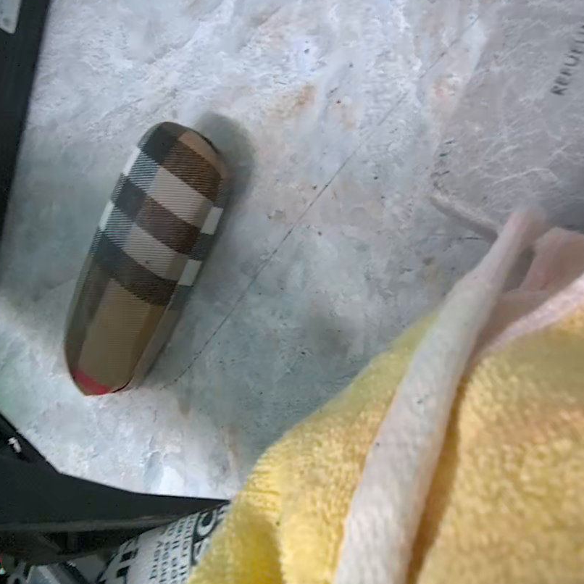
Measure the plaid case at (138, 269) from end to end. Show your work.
Actual span ≈ 15.8 cm
Opposite edges: (85, 392), (198, 134)
Apparent span = √((198 − 85)² + (392 − 134)²) = 282 px
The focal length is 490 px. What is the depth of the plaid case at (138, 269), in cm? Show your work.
Distance = focal length × actual span / apparent span = 490 × 15.8 / 282 = 27.5 cm
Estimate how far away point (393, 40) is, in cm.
25.2
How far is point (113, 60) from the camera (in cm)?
35.4
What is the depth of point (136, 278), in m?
0.277
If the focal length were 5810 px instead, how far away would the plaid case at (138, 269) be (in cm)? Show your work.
Distance = focal length × actual span / apparent span = 5810 × 15.8 / 282 = 325.5 cm
